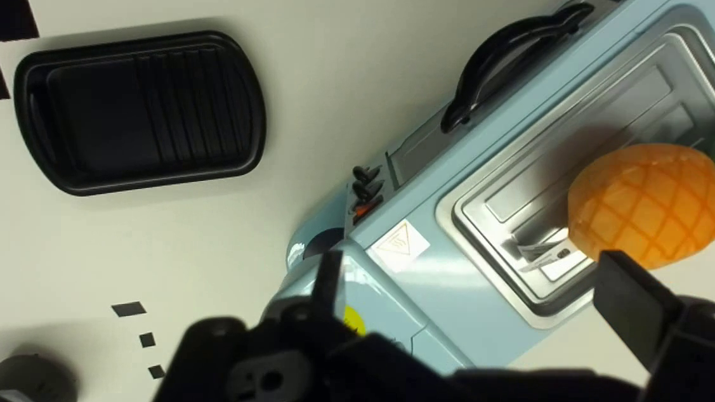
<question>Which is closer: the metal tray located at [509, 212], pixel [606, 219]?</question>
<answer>pixel [606, 219]</answer>
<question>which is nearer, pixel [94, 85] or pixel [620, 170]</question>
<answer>pixel [620, 170]</answer>
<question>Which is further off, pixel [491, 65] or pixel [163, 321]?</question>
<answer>pixel [163, 321]</answer>
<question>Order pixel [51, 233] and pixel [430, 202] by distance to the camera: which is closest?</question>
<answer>pixel [430, 202]</answer>
